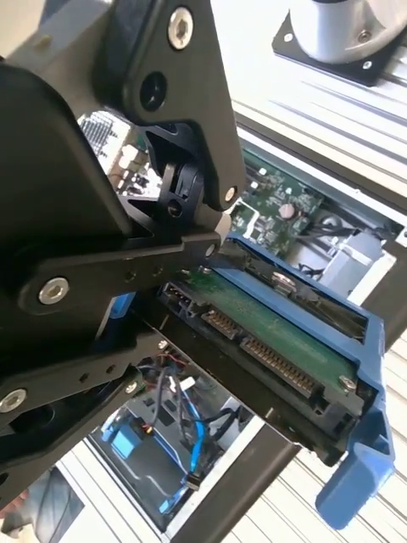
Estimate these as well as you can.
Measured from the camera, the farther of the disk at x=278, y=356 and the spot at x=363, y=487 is the disk at x=278, y=356.
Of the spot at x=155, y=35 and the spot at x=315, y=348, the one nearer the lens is the spot at x=155, y=35.
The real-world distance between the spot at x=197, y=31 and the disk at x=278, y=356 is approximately 89mm.
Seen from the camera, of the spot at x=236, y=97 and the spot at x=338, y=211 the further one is the spot at x=236, y=97.
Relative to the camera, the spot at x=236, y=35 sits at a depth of 527mm.
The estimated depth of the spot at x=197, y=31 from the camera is 69mm.
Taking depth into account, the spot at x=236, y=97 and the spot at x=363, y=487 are 546mm apart.
